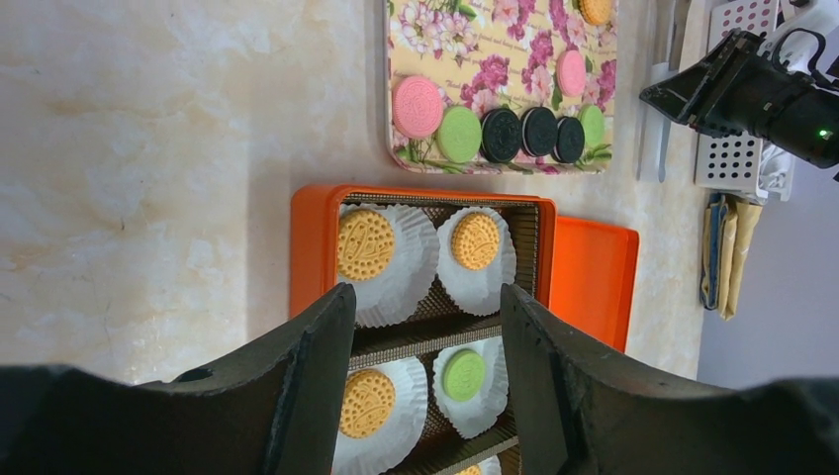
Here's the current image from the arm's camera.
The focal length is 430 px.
Operator: Which object is farther from the gripper's fingertips in 3D space, the black cookie at (x=499, y=124) or the paper cup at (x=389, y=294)?
Robot: the black cookie
Operator: Tell me if the gripper is on the right or left side of the floral board at (x=482, y=45) as shown in the photo.
Robot: left
Operator: Is the pink cookie at (x=418, y=103) within 47cm of the gripper's fingertips by straight-line distance? Write 1 for yes and 0 for no.
Robot: 1
Operator: is the paper cup down or up from the floral board at (x=482, y=45) in the frame
Robot: down
Operator: Will the fingertips go beyond the floral board at (x=482, y=45) if the gripper is pushed forward 10cm? Write 1 for yes and 0 for no.
Robot: 0
